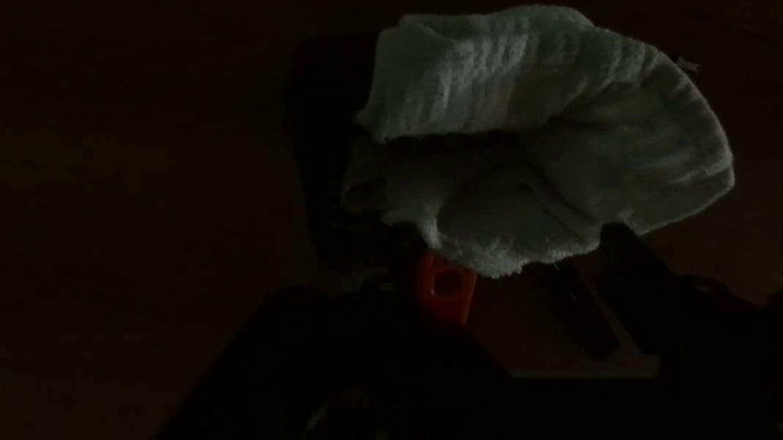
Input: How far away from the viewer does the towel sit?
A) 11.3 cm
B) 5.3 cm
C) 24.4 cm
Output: C
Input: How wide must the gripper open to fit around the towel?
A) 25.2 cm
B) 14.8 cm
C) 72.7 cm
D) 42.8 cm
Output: B
